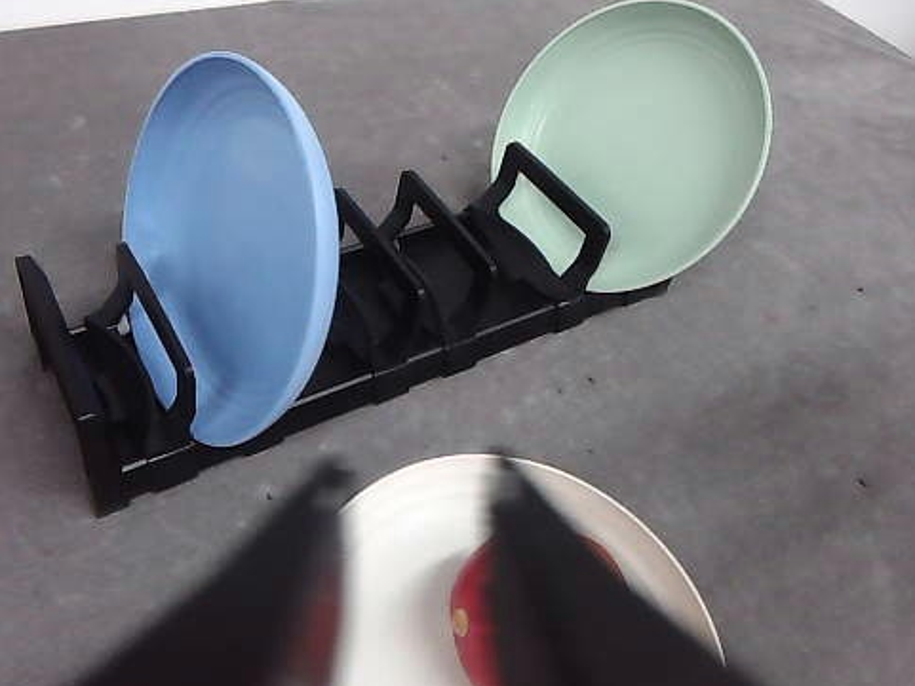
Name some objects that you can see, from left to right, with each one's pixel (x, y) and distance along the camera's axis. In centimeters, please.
1. blue plate: [229, 209]; 47.5 cm
2. black dish rack: [427, 291]; 55.4 cm

